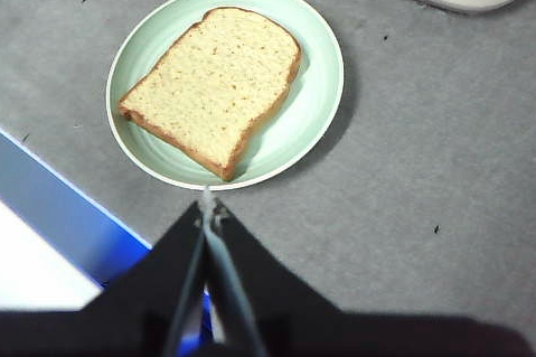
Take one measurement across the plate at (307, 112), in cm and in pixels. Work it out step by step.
True size ≈ 19.6 cm
Edges: (106, 86), (341, 86)
Size in the image = 341 − 106 = 235 px
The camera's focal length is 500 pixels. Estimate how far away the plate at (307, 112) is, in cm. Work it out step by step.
Depth = focal length × true size ÷ size in the image = 500 × 19.6 ÷ 235 = 41.7 cm
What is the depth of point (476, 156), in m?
0.370
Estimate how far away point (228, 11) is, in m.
0.451
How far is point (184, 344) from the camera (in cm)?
9.4
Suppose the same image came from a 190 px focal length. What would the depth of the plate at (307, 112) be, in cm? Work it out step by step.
Depth = focal length × true size ÷ size in the image = 190 × 19.6 ÷ 235 = 15.8 cm
